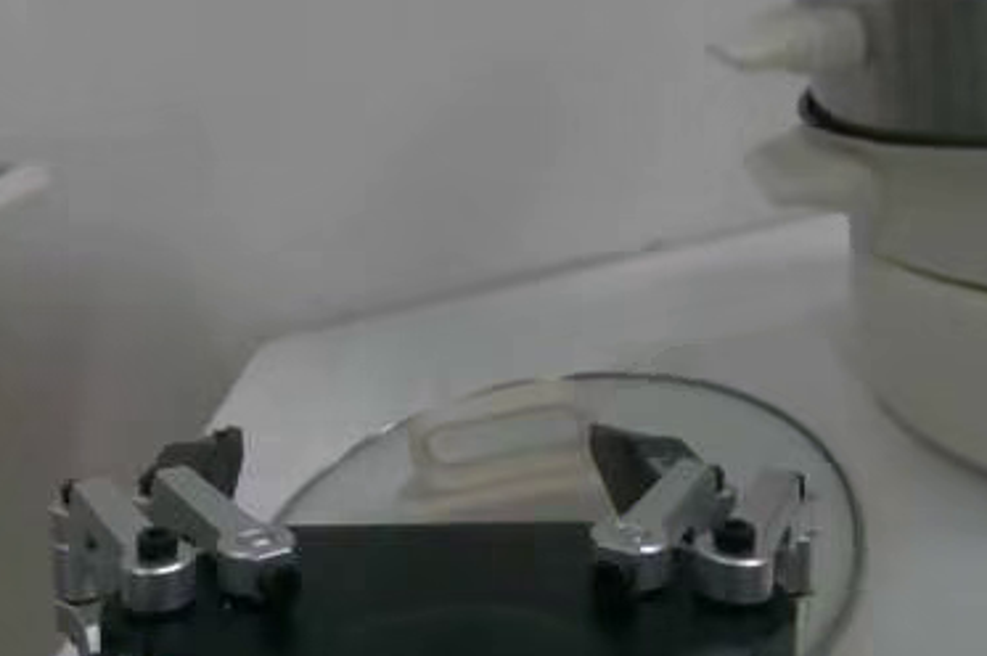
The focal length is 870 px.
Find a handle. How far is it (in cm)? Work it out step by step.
Pixel: (551, 453)
Edge pixels: (412, 449), (588, 423)
Apparent size = sqrt((588 - 412)^2 + (449 - 423)^2) = 178 px
True size ≈ 8.2 cm
Depth = focal length * true size / apparent size = 870 * 8.2 / 178 = 40.1 cm
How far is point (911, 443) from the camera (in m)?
0.39
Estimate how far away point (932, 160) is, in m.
0.31
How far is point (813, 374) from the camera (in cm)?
46.9
